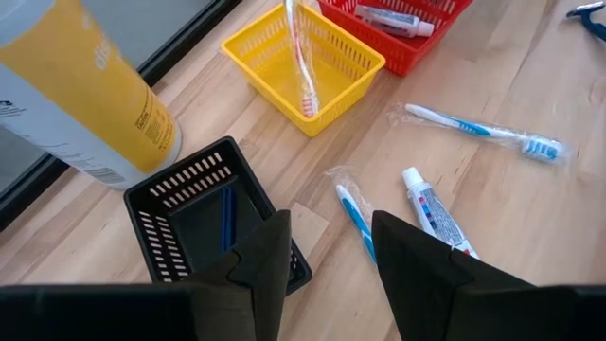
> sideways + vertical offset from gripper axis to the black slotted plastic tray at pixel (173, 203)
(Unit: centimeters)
The alignment correction needed for the black slotted plastic tray at pixel (173, 203) in gripper coordinates is 14.6 cm left and 8.0 cm down.
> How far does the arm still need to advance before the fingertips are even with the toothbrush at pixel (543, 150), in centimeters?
20.2 cm or so.
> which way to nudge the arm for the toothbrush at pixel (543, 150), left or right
My answer: right.
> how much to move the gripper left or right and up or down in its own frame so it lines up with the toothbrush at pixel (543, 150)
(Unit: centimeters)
To center the toothbrush at pixel (543, 150) on the tool axis, the gripper moves 23.1 cm right and 2.8 cm down.
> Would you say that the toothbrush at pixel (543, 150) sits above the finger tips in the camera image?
Yes.
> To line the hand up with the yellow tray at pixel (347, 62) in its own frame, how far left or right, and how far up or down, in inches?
The alignment correction needed for the yellow tray at pixel (347, 62) in the end effector's frame is 1.5 in right and 2.1 in up.
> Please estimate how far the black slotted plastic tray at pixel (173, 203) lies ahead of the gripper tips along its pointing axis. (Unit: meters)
Around 0.187 m forward.
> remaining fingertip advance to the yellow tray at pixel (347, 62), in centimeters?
28.4 cm more.
